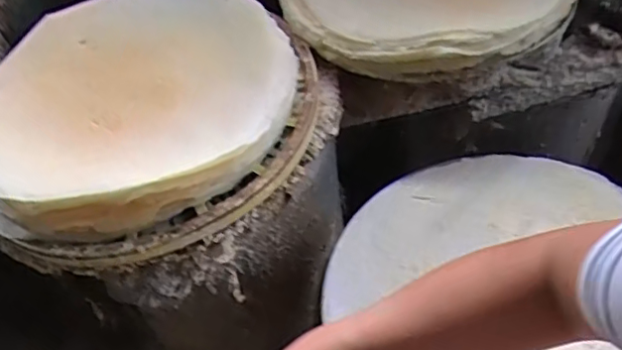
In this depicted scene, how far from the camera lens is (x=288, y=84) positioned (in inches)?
24.50

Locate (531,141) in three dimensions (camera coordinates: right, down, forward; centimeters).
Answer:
(32.5, -5.0, 83.9)

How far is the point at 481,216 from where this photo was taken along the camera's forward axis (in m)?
0.613

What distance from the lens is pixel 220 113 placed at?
606 mm

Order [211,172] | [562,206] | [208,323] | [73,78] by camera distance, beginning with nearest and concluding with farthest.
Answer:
[211,172] → [562,206] → [73,78] → [208,323]

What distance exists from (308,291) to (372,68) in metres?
0.352

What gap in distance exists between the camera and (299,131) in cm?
60.7

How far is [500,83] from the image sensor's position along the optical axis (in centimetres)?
74.3

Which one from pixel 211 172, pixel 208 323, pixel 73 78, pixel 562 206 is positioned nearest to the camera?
pixel 211 172

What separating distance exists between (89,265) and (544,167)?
1.618 ft

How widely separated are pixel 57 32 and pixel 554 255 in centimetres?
63.5

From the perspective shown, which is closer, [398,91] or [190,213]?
[190,213]

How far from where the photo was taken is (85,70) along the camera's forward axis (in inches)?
26.99

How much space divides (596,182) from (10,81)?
670mm

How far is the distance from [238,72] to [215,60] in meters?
0.043

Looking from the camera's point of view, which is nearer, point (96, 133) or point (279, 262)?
point (96, 133)

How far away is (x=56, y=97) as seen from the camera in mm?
660

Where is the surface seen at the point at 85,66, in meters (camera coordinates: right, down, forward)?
(-0.266, -0.128, 0.692)

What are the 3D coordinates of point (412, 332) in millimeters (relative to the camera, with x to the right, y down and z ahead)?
(70, 109, 396)

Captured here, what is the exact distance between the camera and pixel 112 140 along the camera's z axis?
0.603 metres

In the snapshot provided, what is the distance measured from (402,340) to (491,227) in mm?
248

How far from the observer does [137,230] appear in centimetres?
56.2

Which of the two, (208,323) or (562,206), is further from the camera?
(208,323)
